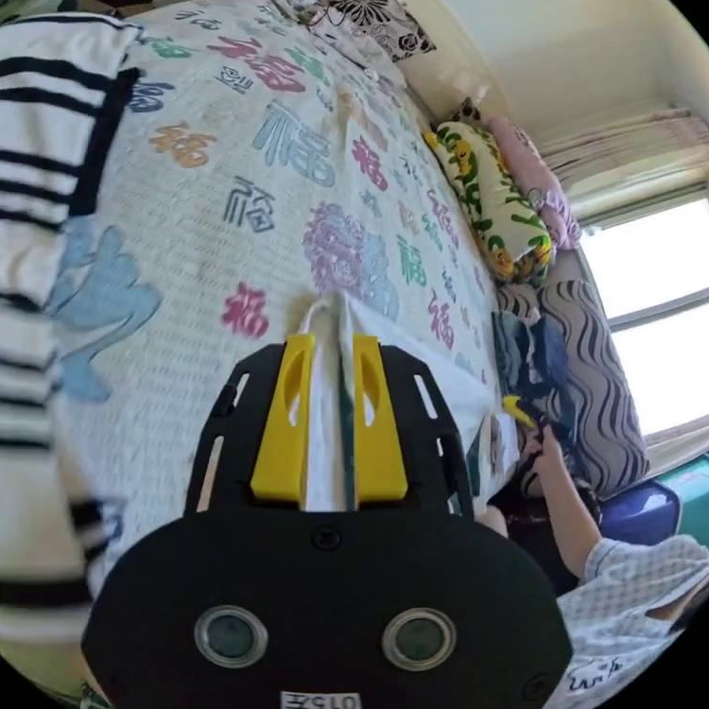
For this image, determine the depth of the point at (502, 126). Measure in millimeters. I'd say 1382mm.
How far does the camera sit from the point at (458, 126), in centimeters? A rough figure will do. 134cm from the camera.
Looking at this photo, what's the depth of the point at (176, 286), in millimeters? I'd say 229mm.
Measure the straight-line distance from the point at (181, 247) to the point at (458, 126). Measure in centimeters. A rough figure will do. My estimate is 205cm.
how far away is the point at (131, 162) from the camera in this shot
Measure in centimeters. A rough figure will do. The depth is 19cm.
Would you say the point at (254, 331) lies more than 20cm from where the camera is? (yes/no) yes
